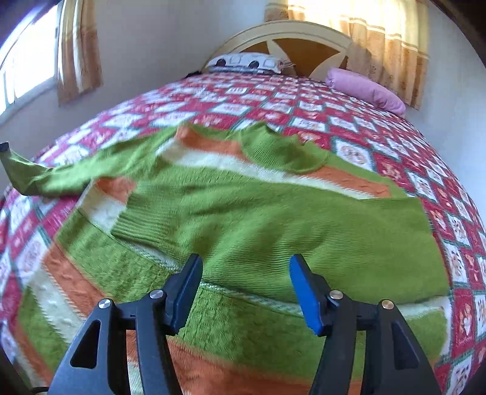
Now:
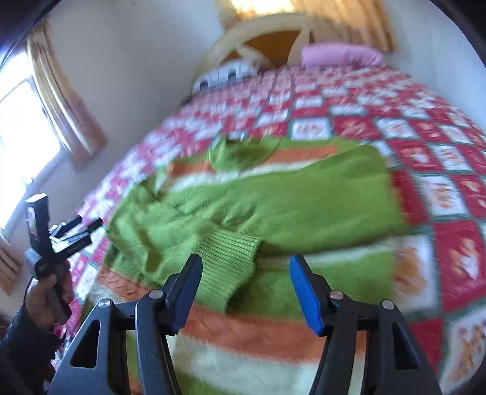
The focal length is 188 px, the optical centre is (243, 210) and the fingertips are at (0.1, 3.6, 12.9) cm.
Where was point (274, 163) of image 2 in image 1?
[326, 179]
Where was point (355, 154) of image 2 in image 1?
[411, 205]
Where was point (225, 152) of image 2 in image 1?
[269, 142]
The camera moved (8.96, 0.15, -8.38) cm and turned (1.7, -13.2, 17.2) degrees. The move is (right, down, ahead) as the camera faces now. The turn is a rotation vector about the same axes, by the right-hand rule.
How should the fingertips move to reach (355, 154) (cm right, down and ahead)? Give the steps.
Match in image 1: (411, 205)
Lens distortion: too large to triangulate
Depth by eye ≈ 20.2 cm
Right of the camera ≈ 14.4 cm
Down from the camera ≈ -7.2 cm
From the fingertips = (right, down, depth) − fingertips = (14.4, -7.2, 20.2) − (0.1, 3.6, 12.9) = (14.3, -10.8, 7.3) cm
Between the fingers? no
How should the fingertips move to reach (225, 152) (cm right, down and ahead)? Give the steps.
Match in image 1: (269, 142)
Lens distortion: small
Corrected for the turn = (269, 142) rotated by (-1.7, 13.2, -17.2) degrees = (292, 134)
Disparity in x = 292 − 225 = 67 px
Pixels from centre = 292 − 243 = 49 px
Depth = (focal length × move right − pixels from centre × move ahead) ÷ disparity = (188 × 8.96 − 49 × (-8.38)) ÷ 67 = (1684.48 − (-410.62)) ÷ 67 = 2095.1 ÷ 67 = 31.3 cm
Right of the camera ≈ -3.0 cm
Down from the camera ≈ -9.9 cm
From the fingertips = (right, down, depth) − fingertips = (-3.0, -9.9, 31.3) − (0.1, 3.6, 12.9) = (-3.1, -13.5, 18.4) cm
Between the fingers? no
